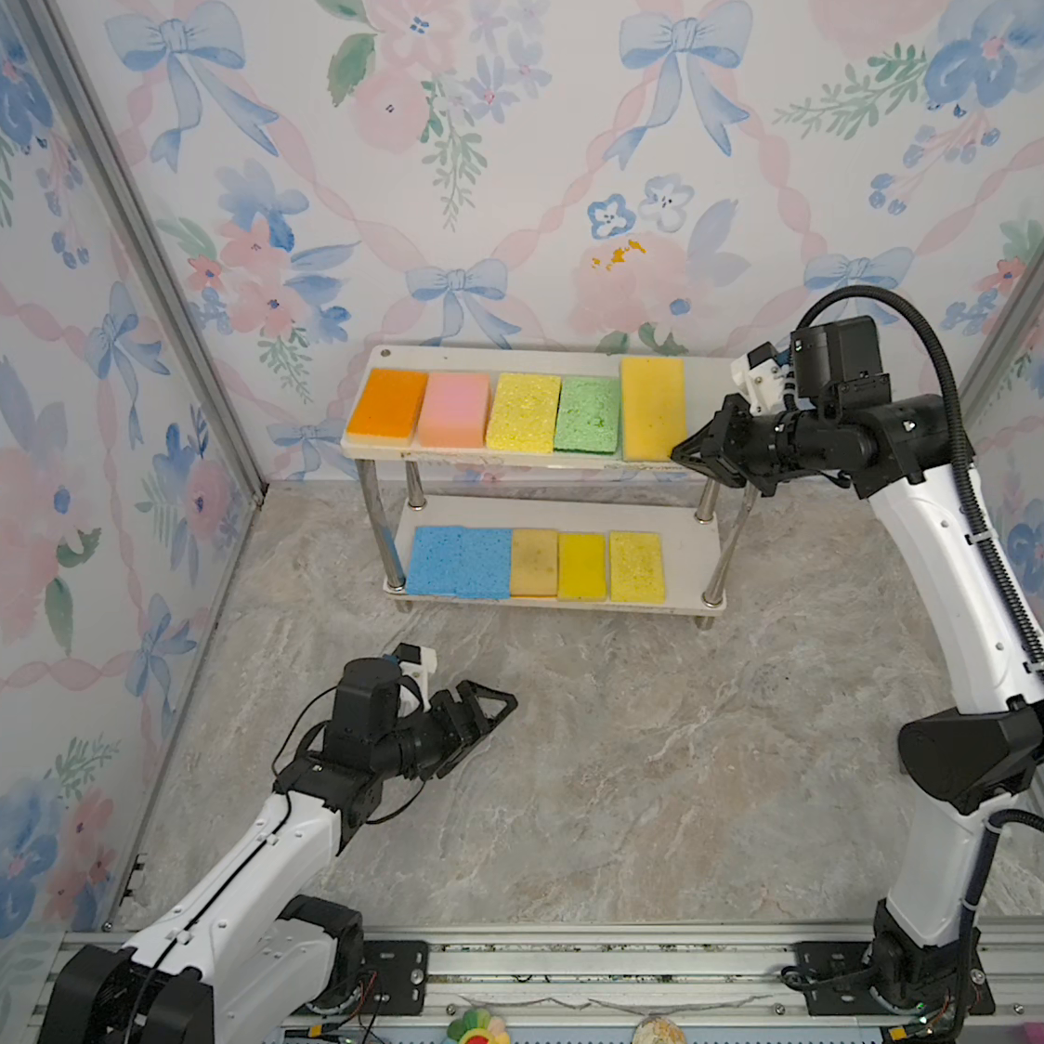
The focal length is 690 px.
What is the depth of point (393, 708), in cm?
68.0
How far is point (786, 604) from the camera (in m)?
1.079
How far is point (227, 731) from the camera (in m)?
0.942
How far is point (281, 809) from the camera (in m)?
0.575
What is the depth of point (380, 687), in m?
0.659
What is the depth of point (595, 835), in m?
0.858
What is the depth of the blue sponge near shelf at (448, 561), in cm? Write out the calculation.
Physical size ≈ 11.7 cm
Endpoints: (408, 561), (487, 561)
Apparent size = 487 - 408 = 79 px
Distance from the camera = focal length × physical size / apparent size = 690 × 11.7 / 79 = 102.2 cm
